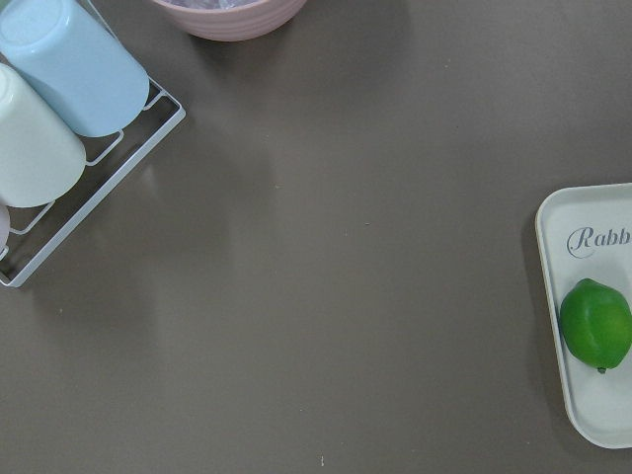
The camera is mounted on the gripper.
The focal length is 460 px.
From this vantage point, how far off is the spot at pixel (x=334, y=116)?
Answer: 43.8 cm
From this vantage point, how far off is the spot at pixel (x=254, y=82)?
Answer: 44.6 cm
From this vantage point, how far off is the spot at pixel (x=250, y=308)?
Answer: 40.5 cm
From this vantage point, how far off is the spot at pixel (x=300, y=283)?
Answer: 40.8 cm
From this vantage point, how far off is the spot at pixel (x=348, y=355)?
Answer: 39.6 cm
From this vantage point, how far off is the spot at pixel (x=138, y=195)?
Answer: 42.6 cm
